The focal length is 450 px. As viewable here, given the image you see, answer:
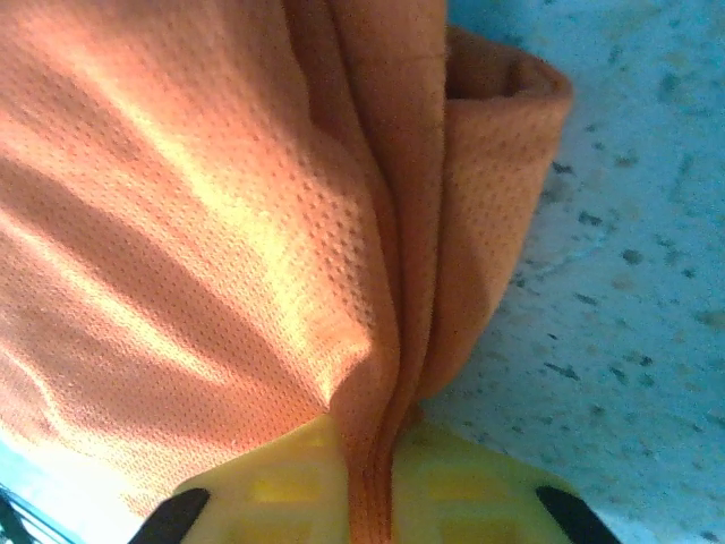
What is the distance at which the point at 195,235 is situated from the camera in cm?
9.4

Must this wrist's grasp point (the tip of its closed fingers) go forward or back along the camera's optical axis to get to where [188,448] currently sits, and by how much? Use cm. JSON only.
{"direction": "forward", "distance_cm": 3.1}

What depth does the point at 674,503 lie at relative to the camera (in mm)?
74

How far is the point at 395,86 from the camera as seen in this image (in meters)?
0.063

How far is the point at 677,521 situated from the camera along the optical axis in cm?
7.5

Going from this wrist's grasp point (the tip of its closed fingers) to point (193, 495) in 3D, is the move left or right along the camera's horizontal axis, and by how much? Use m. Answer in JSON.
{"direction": "left", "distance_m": 0.025}

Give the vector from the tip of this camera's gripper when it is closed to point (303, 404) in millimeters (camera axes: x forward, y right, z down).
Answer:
(9, -15, -5)

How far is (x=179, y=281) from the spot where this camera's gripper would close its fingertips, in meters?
0.056

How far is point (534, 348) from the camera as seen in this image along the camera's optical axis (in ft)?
0.243

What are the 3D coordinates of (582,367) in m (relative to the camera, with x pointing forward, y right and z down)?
(0.071, 0.035, 0.015)

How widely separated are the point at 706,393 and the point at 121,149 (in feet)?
0.367

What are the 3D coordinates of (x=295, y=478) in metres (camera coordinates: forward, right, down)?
(0.068, -0.011, 0.031)

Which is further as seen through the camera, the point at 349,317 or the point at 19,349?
the point at 19,349

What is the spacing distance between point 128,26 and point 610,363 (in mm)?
94

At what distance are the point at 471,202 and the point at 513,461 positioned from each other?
0.042 m

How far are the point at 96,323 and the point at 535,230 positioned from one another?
0.378ft

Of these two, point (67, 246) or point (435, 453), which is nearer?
point (435, 453)

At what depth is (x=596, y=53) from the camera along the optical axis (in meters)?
0.053

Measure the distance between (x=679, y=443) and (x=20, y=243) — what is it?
0.155 meters

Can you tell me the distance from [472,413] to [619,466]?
26mm

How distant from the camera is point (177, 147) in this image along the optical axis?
79 millimetres

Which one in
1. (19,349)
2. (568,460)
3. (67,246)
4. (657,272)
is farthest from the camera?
(19,349)

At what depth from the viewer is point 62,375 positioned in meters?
0.133

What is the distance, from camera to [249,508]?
60 millimetres

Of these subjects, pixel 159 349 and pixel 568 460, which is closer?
pixel 568 460

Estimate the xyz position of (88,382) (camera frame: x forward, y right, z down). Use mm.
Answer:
(130, -82, 31)

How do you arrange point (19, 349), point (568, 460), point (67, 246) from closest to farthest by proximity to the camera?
1. point (568, 460)
2. point (67, 246)
3. point (19, 349)
